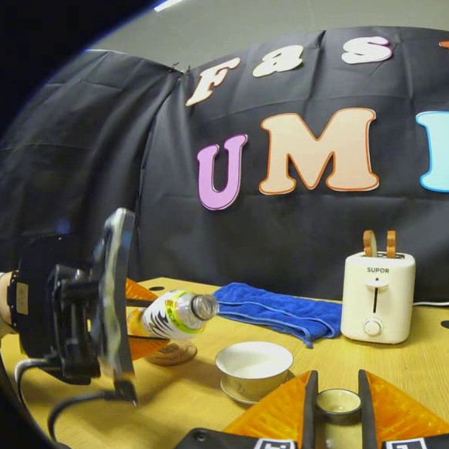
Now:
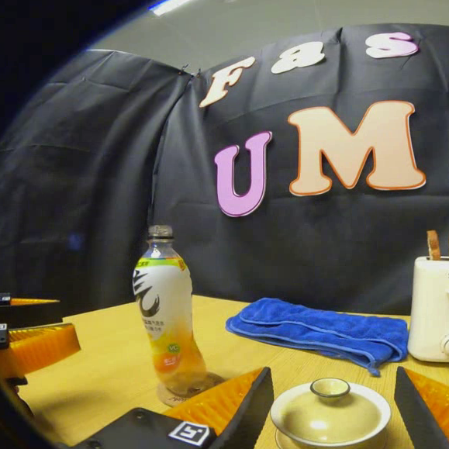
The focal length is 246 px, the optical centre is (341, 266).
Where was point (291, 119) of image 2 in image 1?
[264, 124]
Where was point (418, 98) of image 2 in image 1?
[381, 105]
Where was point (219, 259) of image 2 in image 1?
[199, 247]
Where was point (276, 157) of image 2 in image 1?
[250, 157]
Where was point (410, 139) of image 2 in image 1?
[368, 144]
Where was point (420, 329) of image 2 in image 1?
[348, 313]
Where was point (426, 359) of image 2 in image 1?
[353, 338]
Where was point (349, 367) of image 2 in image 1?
[290, 340]
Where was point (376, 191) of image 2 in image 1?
[334, 192]
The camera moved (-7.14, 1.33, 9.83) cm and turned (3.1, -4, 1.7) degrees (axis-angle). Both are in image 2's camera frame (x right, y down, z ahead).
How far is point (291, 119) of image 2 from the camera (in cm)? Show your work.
Same point in image 1: (264, 124)
Lens distortion: too large to triangulate
Depth by eye ≈ 66.9 cm
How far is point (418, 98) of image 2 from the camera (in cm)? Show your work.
Same point in image 1: (381, 105)
Lens distortion: too large to triangulate
Depth by eye ≈ 55.3 cm
